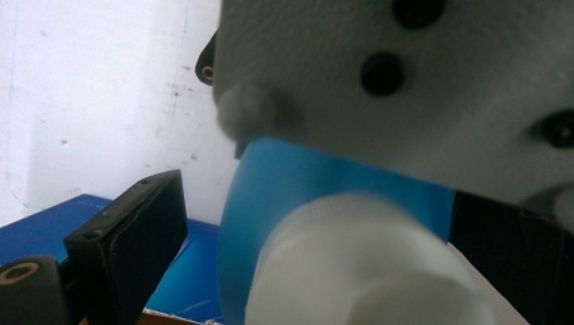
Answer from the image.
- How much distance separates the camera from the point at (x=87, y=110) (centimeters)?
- 34.3 cm
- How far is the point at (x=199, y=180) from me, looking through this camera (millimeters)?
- 362 mm
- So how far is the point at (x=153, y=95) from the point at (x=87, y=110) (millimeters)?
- 81 mm
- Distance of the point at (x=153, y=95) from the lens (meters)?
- 0.340 m
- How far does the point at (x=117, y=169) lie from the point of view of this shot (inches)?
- 14.1 in
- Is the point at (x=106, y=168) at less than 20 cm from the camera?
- No
